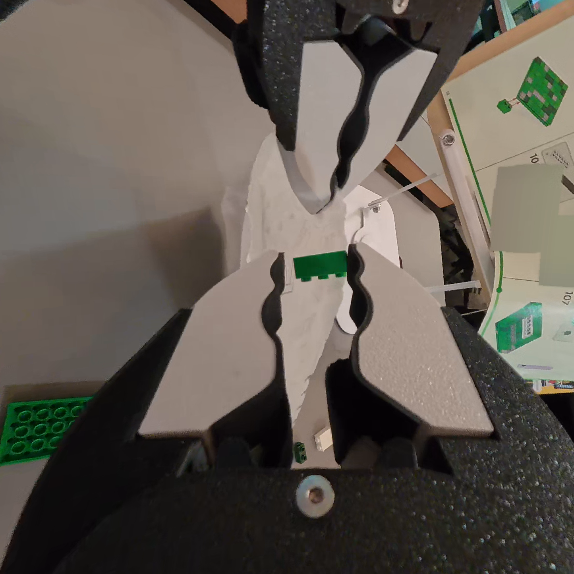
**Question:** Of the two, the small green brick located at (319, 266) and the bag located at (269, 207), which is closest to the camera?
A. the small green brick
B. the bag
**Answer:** A. the small green brick

